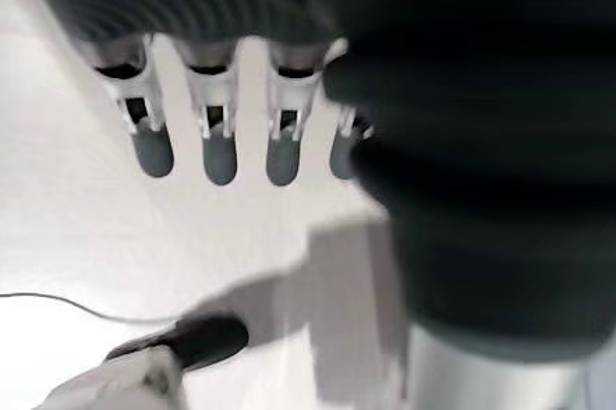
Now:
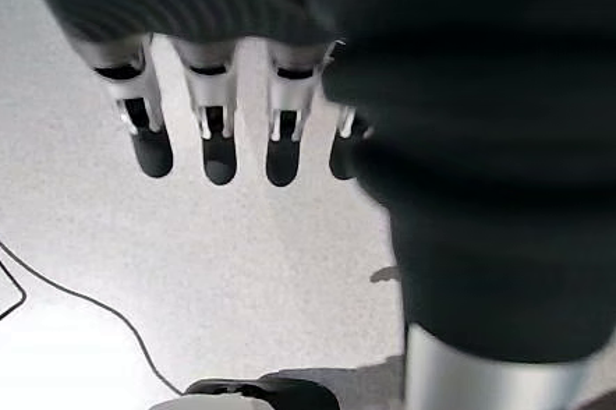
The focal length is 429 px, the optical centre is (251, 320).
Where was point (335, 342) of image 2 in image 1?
[224, 268]
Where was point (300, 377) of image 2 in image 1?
[204, 311]
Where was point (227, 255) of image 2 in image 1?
[92, 220]
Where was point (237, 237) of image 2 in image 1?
[94, 198]
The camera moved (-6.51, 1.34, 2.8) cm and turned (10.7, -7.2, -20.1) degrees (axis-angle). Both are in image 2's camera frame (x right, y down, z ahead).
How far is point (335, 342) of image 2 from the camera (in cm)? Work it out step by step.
In image 1: (224, 268)
Lens distortion: small
Without the rotation = (224, 268) rotated by (-10.7, 7.2, 20.1) degrees = (283, 350)
Parallax in x = 283 − 335 = -52 px
Pixels from centre = 283 − 251 = 32 px
Depth = (focal length × move right − pixels from centre × move ahead) ÷ parallax = (429 × (-6.51) − 32 × 2.8) ÷ (-52) = (-2792.79 − 89.6) ÷ (-52) = -2882.39 ÷ (-52) = 55.4 cm
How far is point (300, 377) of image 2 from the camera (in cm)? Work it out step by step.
In image 1: (204, 311)
Lens distortion: small
Without the rotation = (204, 311) rotated by (-10.7, 7.2, 20.1) degrees = (249, 384)
Parallax in x = 249 − 300 = -51 px
Pixels from centre = 249 − 251 = -2 px
Depth = (focal length × move right − pixels from centre × move ahead) ÷ parallax = (429 × (-6.51) − (-2) × 2.8) ÷ (-51) = (-2792.79 − (-5.6)) ÷ (-51) = -2787.19 ÷ (-51) = 54.7 cm
